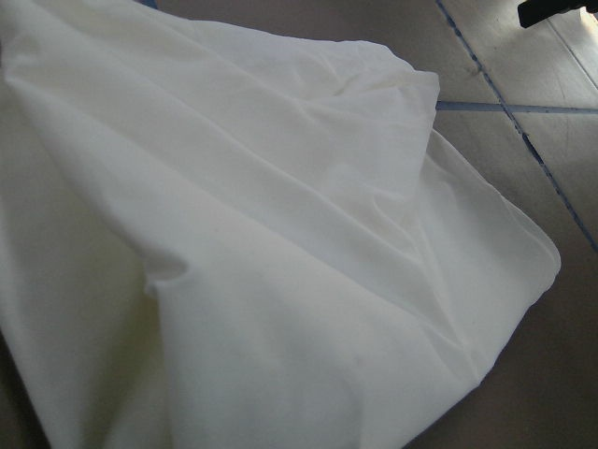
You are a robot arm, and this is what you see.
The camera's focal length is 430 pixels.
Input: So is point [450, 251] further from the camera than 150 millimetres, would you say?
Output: yes
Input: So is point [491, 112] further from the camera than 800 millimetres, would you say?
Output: no
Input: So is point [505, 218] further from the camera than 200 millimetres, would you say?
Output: yes
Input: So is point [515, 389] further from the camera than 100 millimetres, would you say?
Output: yes
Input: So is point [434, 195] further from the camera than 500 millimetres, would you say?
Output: no
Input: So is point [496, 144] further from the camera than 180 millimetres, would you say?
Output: yes
